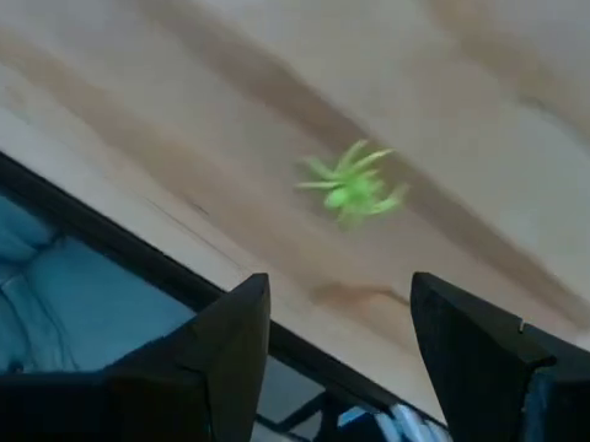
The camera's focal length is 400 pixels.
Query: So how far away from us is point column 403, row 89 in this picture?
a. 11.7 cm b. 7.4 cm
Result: a. 11.7 cm
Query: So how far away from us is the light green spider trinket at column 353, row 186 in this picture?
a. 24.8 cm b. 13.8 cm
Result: b. 13.8 cm
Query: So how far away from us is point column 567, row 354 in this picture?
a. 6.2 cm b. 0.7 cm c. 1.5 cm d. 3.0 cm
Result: a. 6.2 cm
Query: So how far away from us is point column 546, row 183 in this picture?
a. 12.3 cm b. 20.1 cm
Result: a. 12.3 cm
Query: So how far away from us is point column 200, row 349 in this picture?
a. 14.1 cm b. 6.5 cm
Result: b. 6.5 cm
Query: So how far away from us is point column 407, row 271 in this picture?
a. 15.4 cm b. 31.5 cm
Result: a. 15.4 cm
